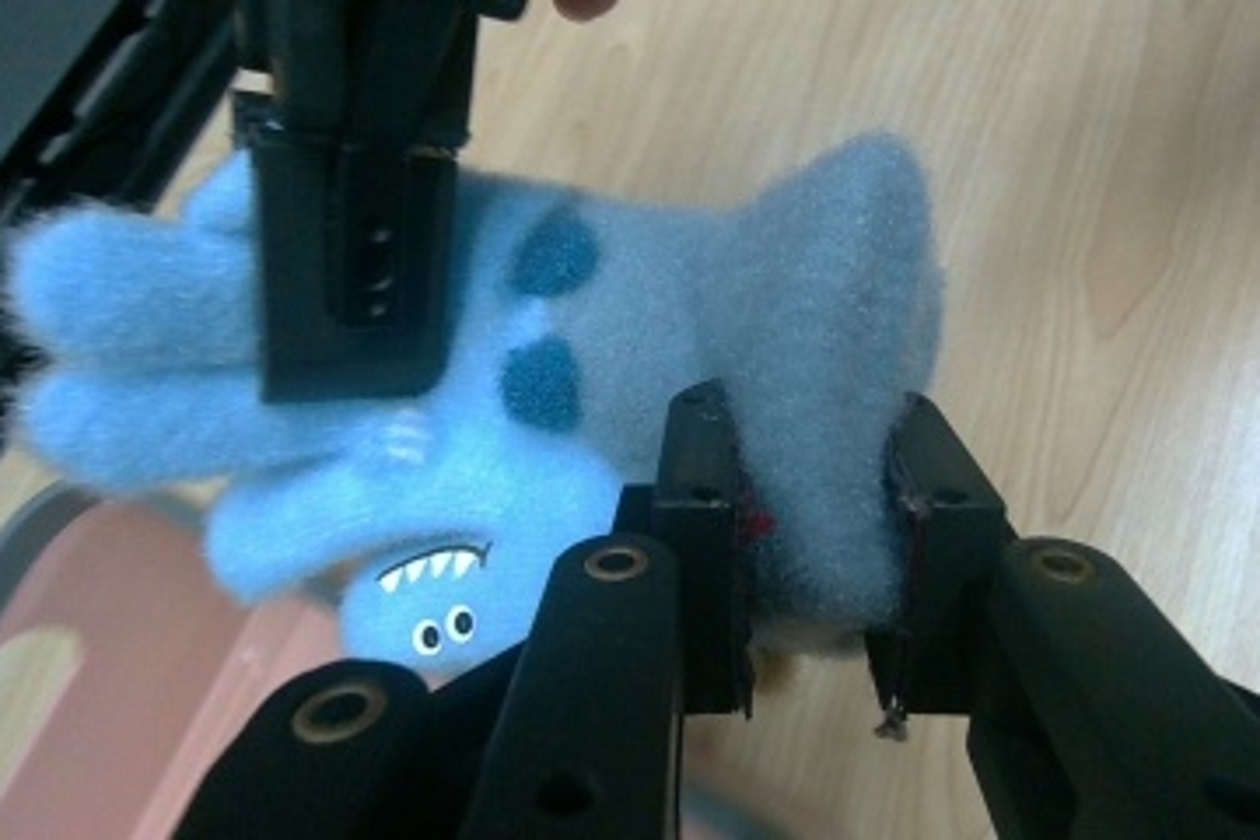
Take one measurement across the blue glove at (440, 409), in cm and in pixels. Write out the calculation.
Real size ≈ 11.5 cm
Edges: (19, 423), (901, 394)
Apparent size = √((901 - 19)² + (423 - 394)²) = 882 px
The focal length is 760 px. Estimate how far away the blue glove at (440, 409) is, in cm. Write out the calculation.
Distance = focal length × real size / apparent size = 760 × 11.5 / 882 = 9.9 cm
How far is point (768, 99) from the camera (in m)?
0.301
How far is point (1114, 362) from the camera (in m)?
0.225
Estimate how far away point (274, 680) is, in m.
0.275
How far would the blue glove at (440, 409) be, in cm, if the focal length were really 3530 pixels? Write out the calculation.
Distance = focal length × real size / apparent size = 3530 × 11.5 / 882 = 46.0 cm
